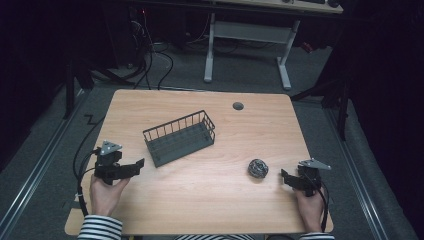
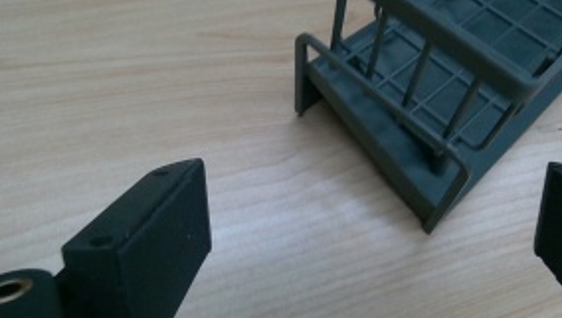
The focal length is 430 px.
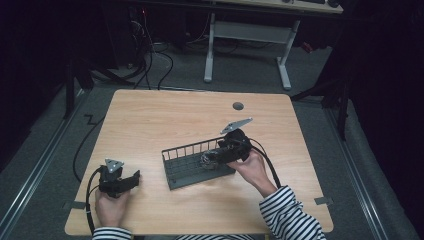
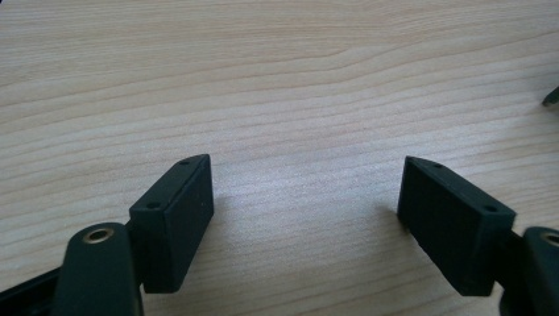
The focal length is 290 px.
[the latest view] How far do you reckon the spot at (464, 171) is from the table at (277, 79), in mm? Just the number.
92
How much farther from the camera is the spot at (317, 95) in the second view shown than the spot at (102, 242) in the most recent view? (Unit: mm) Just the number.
175
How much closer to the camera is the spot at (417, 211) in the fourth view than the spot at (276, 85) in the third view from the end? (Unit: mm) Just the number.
161
